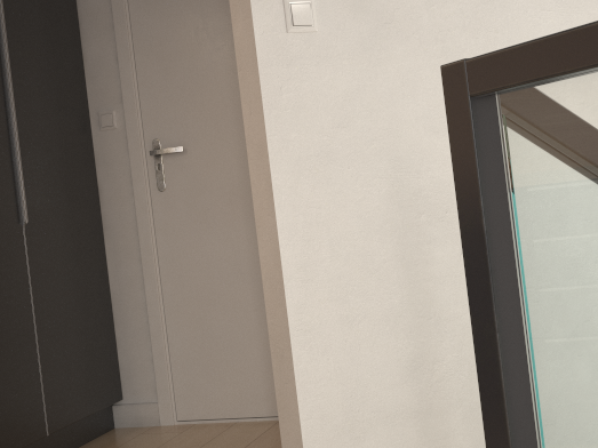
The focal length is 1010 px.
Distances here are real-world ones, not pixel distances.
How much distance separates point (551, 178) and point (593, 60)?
0.17m

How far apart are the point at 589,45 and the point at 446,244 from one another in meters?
1.39

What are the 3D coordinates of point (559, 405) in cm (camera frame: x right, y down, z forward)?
(32, 22, 128)

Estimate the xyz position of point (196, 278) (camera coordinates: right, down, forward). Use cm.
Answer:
(-41, 22, 407)

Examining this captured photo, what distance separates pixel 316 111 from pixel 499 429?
1141 mm

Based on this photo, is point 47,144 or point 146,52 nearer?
point 47,144

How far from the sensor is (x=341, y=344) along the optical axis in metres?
2.34

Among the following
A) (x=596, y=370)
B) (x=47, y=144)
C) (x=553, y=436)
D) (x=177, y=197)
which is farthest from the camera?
(x=177, y=197)

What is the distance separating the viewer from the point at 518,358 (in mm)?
1344

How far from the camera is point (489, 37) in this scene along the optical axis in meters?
2.58

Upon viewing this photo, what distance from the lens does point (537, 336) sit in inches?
51.0

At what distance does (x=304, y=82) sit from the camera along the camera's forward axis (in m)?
2.33

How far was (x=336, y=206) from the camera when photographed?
2352 millimetres

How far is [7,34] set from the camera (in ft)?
11.9

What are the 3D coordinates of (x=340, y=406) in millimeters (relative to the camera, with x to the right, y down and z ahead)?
(93, 417, 2336)

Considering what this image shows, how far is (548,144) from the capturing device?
1237mm

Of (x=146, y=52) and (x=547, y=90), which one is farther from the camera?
(x=146, y=52)

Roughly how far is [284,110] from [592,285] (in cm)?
120

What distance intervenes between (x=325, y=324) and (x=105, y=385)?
197cm

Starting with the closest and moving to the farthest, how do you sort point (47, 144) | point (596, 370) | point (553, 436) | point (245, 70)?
point (596, 370), point (553, 436), point (245, 70), point (47, 144)

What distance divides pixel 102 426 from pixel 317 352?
204 cm

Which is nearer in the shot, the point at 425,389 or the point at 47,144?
the point at 425,389

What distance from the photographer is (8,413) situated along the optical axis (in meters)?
3.39
